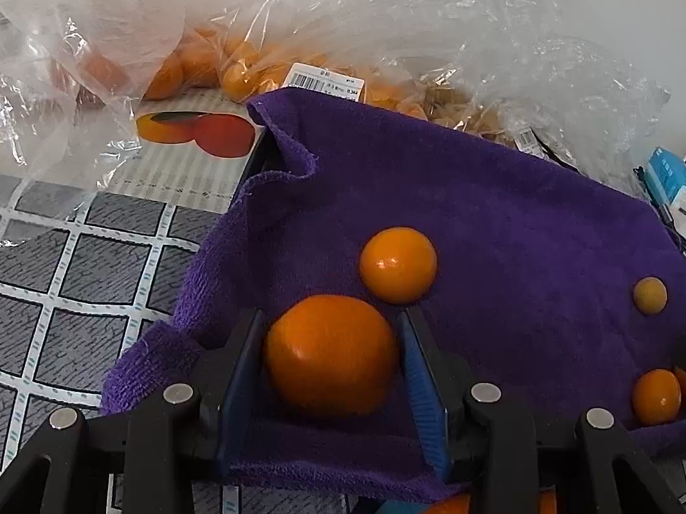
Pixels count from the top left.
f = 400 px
Query: To move the purple towel seen at (x=542, y=254) toward the middle of the image, do I slide it left or right?
A) left
B) right
Result: A
Query: Suppose a leash fixed at the camera lets a toy go as far as the smaller orange seen at (x=399, y=257) at most. Could the toy get to the large orange seen at (x=331, y=353)?
A) yes
B) no
Result: A
Query: If you slide a card upward over the picture from the bottom, which of the large orange seen at (x=331, y=353) or the smaller orange seen at (x=399, y=257) disappears later?
A) the large orange
B) the smaller orange
Result: B
